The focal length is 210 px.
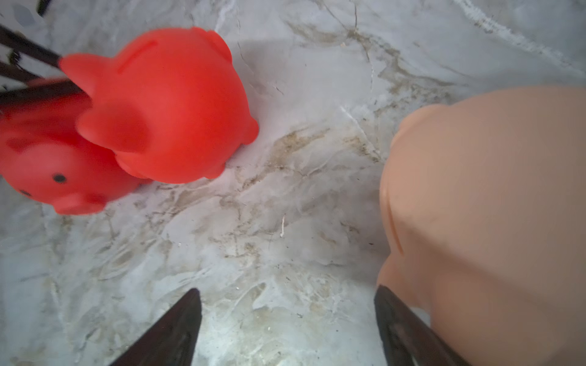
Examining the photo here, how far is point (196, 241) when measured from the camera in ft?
0.67

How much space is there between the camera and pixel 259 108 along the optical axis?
221 mm

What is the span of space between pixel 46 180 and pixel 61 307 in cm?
16.8

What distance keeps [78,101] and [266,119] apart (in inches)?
6.12

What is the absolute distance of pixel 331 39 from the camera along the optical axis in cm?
21.8

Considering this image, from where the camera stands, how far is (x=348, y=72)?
20.3cm

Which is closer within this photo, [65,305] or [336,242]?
[336,242]

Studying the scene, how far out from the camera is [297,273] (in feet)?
0.56

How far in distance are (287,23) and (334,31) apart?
0.194 ft

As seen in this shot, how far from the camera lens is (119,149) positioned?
12.5 cm

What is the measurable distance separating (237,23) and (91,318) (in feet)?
1.17

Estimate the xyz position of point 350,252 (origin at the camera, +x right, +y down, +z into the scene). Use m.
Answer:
(0.049, 0.052, 0.164)

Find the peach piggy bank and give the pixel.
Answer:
(491, 206)

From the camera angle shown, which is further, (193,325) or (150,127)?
(150,127)

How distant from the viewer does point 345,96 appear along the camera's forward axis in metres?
0.20

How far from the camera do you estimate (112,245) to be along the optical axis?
23.1 centimetres

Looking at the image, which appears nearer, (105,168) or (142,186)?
(105,168)

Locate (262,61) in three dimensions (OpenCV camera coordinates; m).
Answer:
(-0.031, -0.128, 0.236)
